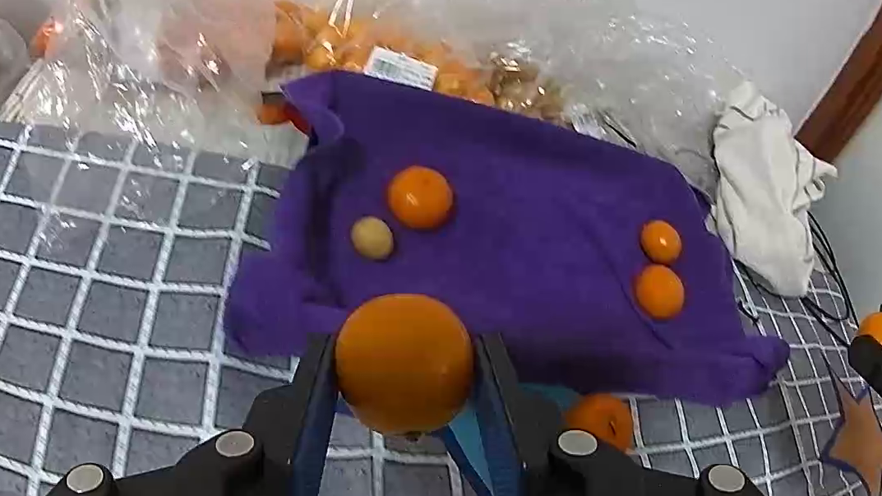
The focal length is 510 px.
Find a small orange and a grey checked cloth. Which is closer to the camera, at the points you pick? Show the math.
Small orange: at (404, 362), depth ≈ 10.6 cm
Grey checked cloth: at (34, 329), depth ≈ 21.4 cm
Depths: 10.6 < 21.4
Closer: small orange
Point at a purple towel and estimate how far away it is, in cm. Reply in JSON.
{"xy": [537, 258], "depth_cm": 34.5}
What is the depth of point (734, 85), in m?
0.54
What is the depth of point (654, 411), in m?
0.29
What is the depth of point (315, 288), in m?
0.24
